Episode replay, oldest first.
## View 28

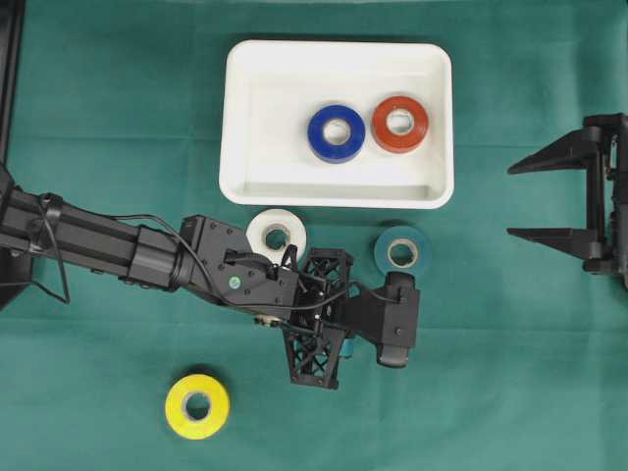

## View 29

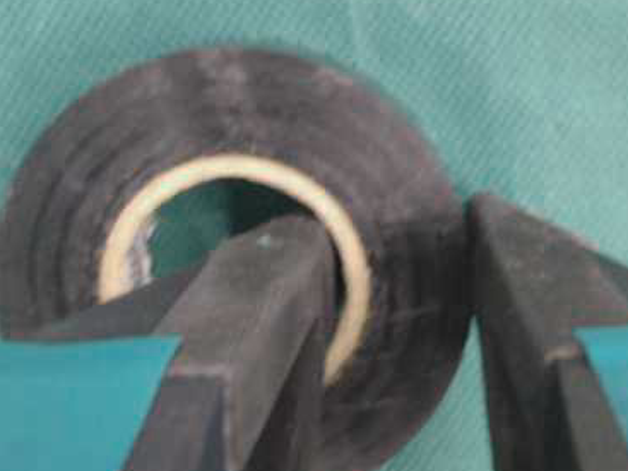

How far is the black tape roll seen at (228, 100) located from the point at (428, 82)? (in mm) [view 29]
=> 36 millimeters
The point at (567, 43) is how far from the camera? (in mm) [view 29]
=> 163 millimeters
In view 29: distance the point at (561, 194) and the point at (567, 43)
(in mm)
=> 23 millimeters
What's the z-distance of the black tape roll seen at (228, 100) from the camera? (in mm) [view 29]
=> 144 millimeters
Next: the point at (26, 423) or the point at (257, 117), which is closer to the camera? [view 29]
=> the point at (26, 423)
